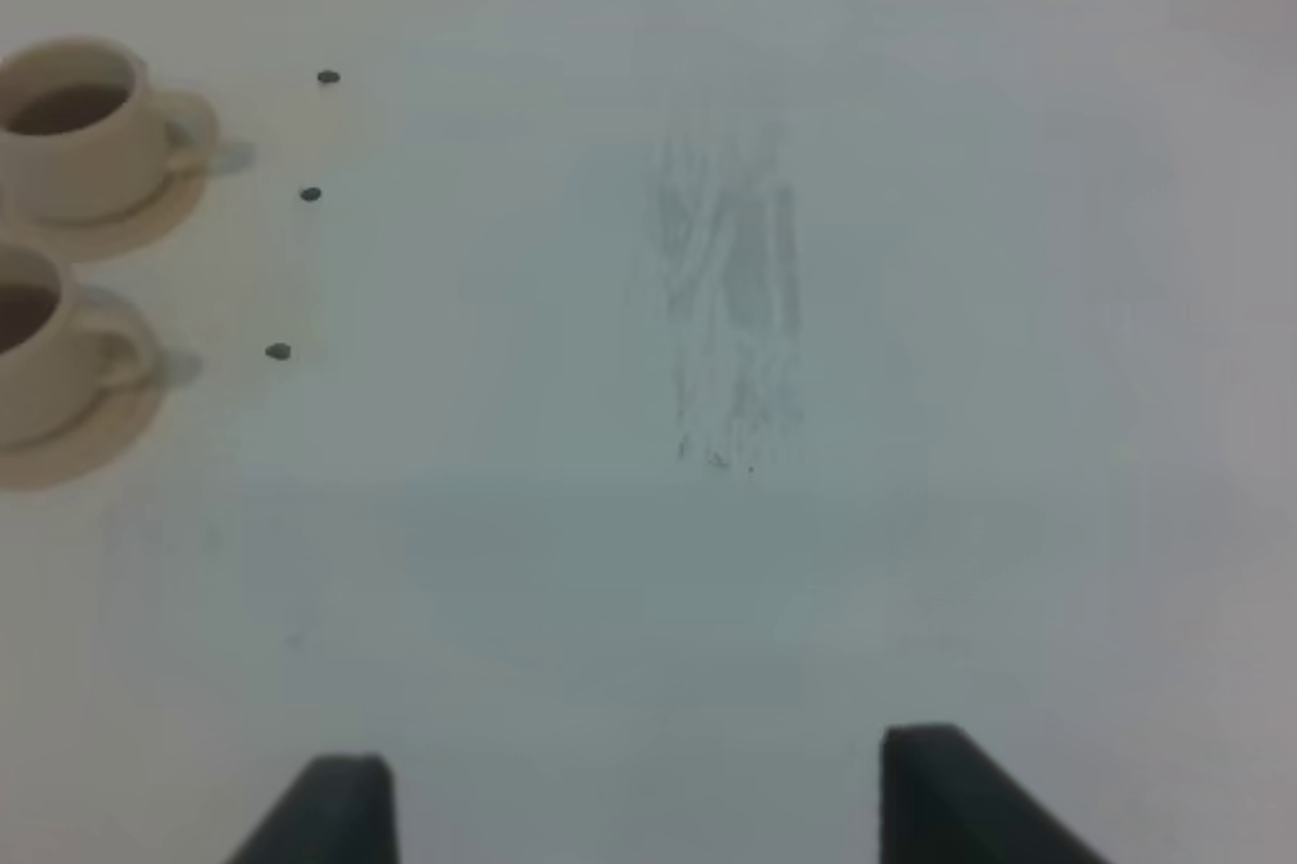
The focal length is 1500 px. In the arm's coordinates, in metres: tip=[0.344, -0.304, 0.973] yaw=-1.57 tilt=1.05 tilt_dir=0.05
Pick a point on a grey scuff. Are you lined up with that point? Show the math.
Grey scuff: pixel (737, 311)
Where the gripper would land if it went straight down: below the picture
Offset right in the picture: about 0.032 m
Offset up in the picture: about 0.278 m
Picture right, in the arm's axes = (cos(yaw), sin(yaw)) = (cos(-1.57), sin(-1.57)) = (0.001, -1.000)
Picture up, in the arm's axes = (-sin(yaw), cos(yaw)) = (1.000, 0.001)
Move = offset right * picture right + offset up * picture up = 0.032 * (0.001, -1.000) + 0.278 * (1.000, 0.001) = (0.278, -0.032) m
New position = tip + move = (0.344, -0.304) + (0.278, -0.032) = (0.622, -0.336) m
Distance to move = sqrt(0.278^2 + (-0.032)^2) = 0.280 m
Lined up (within 0.02 m)? 0.280 >= 0.02, so no
